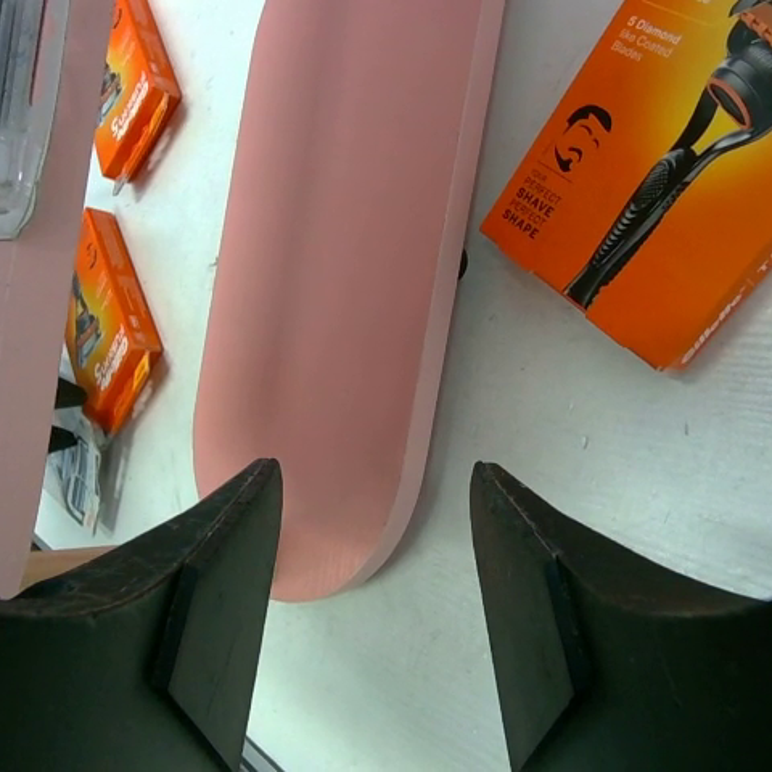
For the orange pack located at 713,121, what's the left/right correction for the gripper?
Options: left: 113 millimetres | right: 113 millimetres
right: 113 millimetres
